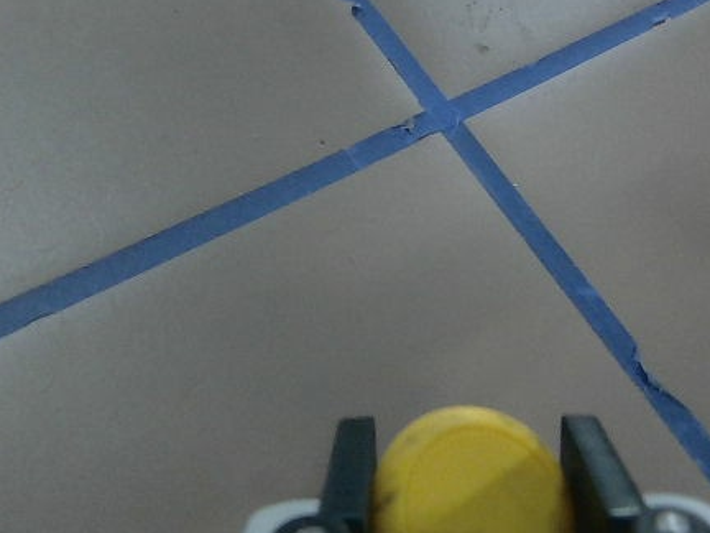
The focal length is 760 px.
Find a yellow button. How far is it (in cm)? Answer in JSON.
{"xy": [470, 494], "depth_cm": 13.3}
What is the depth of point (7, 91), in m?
0.26
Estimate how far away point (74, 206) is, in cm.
24.1
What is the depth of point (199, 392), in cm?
21.8
